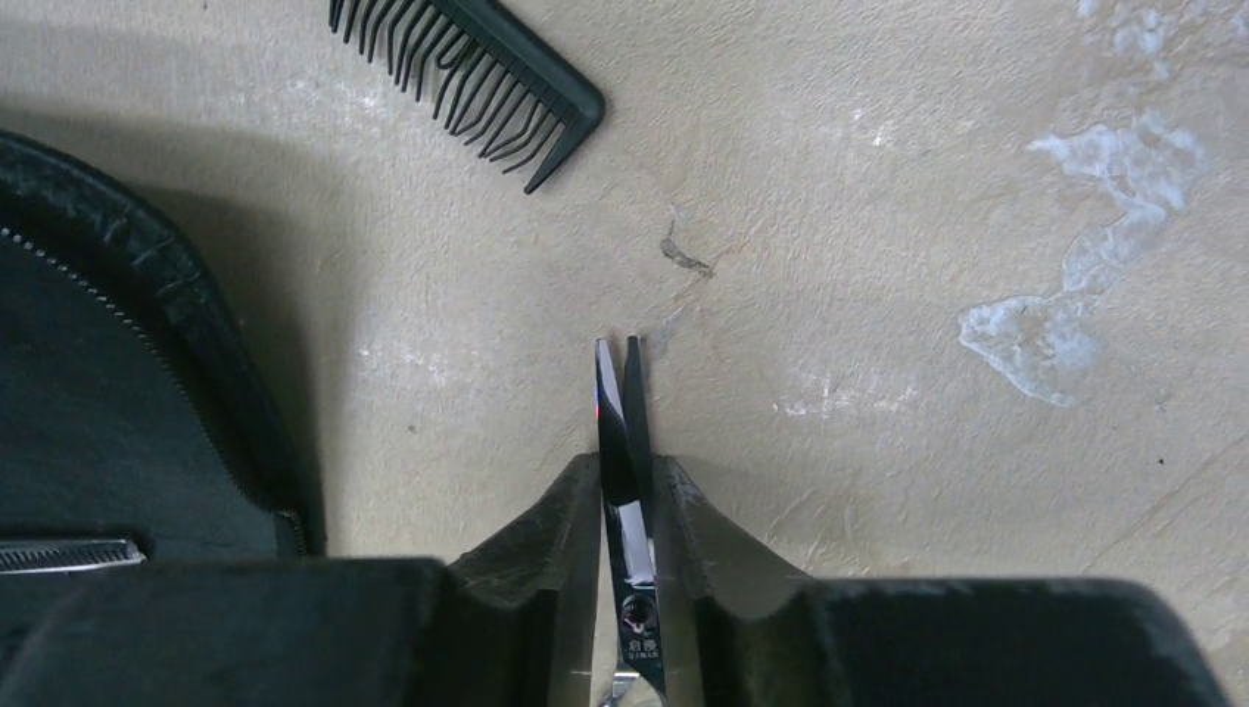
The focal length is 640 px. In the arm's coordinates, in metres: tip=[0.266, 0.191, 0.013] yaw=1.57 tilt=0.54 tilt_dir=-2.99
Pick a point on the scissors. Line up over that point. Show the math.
Scissors: pixel (626, 463)
Where the gripper would land: (630, 466)
Error right in the image: about 0.000 m
Error up in the image: about 0.003 m
Image right, in the arm's axes = (cos(yaw), sin(yaw)) = (cos(1.57), sin(1.57)) = (0.001, 1.000)
Image up, in the arm's axes = (-sin(yaw), cos(yaw)) = (-1.000, 0.001)
Move = error right * image right + error up * image up = 0.000 * (0.001, 1.000) + 0.003 * (-1.000, 0.001) = (-0.003, 0.000) m
New position = tip + move = (0.266, 0.191) + (-0.003, 0.000) = (0.263, 0.191) m
Length of the move = sqrt((-0.003)^2 + 0.000^2) = 0.003 m
Already lined up (within 0.02 m)? 0.003 < 0.02, so yes
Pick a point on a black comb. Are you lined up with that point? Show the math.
Black comb: pixel (461, 36)
Where the gripper would land: (630, 466)
Error right in the image: about -0.032 m
Error up in the image: about 0.093 m
Image right, in the arm's axes = (cos(yaw), sin(yaw)) = (cos(1.57), sin(1.57)) = (0.001, 1.000)
Image up, in the arm's axes = (-sin(yaw), cos(yaw)) = (-1.000, 0.001)
Move = error right * image right + error up * image up = -0.032 * (0.001, 1.000) + 0.093 * (-1.000, 0.001) = (-0.093, -0.032) m
New position = tip + move = (0.266, 0.191) + (-0.093, -0.032) = (0.173, 0.159) m
Length of the move = sqrt((-0.093)^2 + (-0.032)^2) = 0.098 m
Lined up (within 0.02 m)? 0.098 >= 0.02, so no
